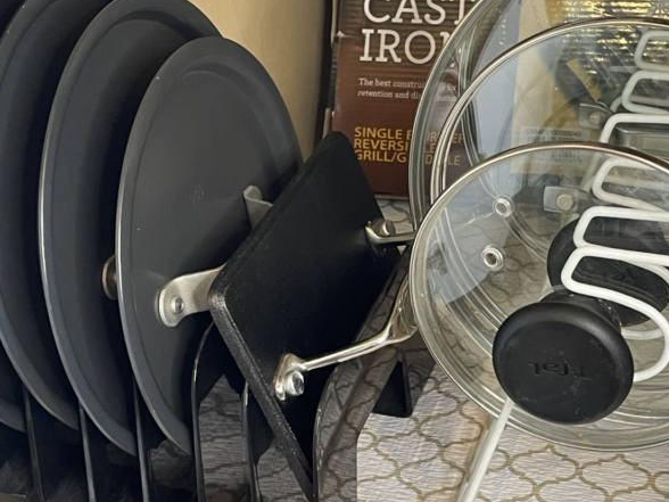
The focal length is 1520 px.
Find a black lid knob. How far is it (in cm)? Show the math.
Pixel: (564, 359)
Opposite edges: (495, 335), (632, 384)
Size in the image = sqrt((632 - 495)^2 + (384 - 335)^2) = 145 px
Actual size: about 6.6 cm
Depth = focal length * actual size / size in the image = 1520 * 6.6 / 145 = 69.2 cm
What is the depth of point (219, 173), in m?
0.795
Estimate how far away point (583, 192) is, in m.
0.711
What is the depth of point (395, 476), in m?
0.872
